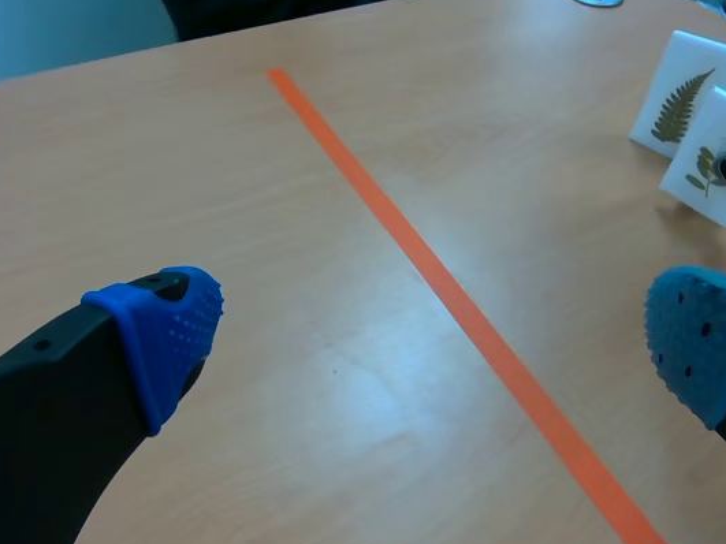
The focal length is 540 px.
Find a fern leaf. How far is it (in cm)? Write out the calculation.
Position in the image: (670, 126)
Opposite edges: (663, 142), (692, 78)
Size in the image = √((692 - 663)² + (142 - 78)²) = 70 px
True size ≈ 5.9 cm
Depth = focal length · true size / size in the image = 540 · 5.9 / 70 = 45.5 cm
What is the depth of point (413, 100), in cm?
53.0
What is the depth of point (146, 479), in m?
0.295
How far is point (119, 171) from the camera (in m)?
0.448
